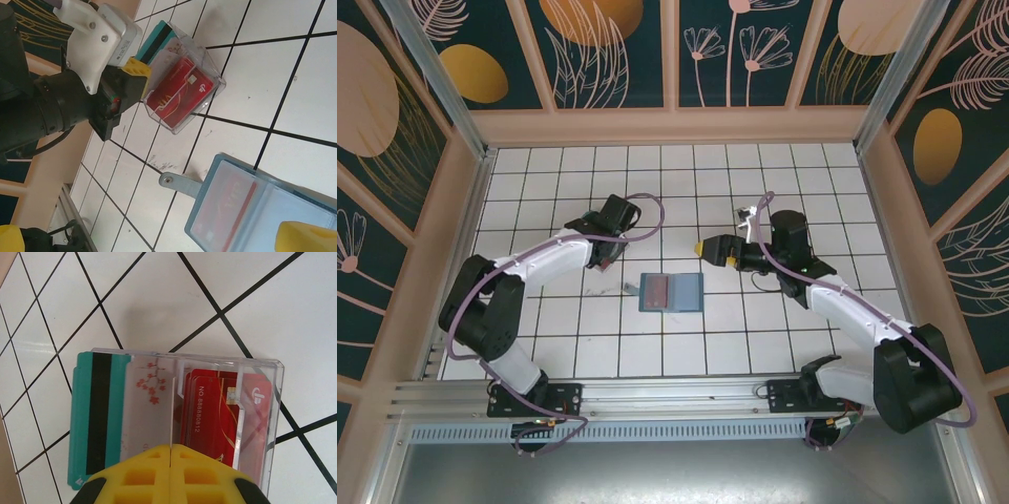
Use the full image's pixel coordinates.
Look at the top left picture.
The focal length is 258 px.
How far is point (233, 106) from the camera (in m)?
0.307
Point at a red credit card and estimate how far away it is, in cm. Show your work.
Position in the image: (228, 214)
Opposite edges: (206, 245), (240, 171)
Span in pixels = sqrt((240 - 206)**2 + (245 - 171)**2) = 81 px
True span ~ 8.9 cm
Depth = focal length * true span / span in pixels = 258 * 8.9 / 81 = 28.3 cm
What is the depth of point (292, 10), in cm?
27.5
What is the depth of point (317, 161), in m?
0.214
